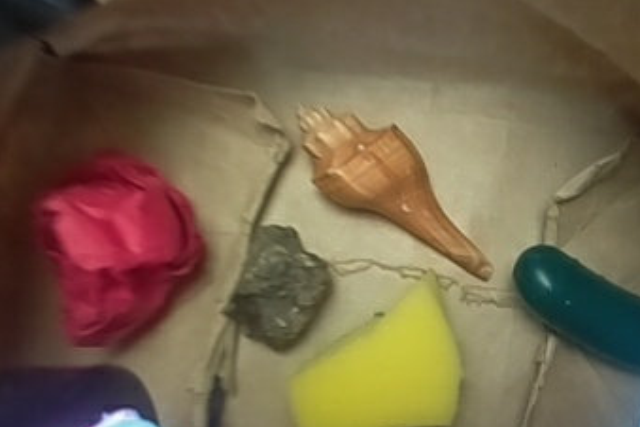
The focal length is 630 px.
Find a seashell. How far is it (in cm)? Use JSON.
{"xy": [365, 169], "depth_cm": 20.4}
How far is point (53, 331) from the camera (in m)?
0.217
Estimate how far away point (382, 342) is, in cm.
19.2
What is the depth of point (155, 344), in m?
0.216
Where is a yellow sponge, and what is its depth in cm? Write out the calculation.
Position in the image: (387, 376)
Edge pixels: (290, 398), (456, 344)
Size in the image = √((456 - 290)² + (398 - 344)²) = 175 px
Real size ≈ 5.3 cm
Depth = focal length × real size / size in the image = 630 × 5.3 / 175 = 19.1 cm
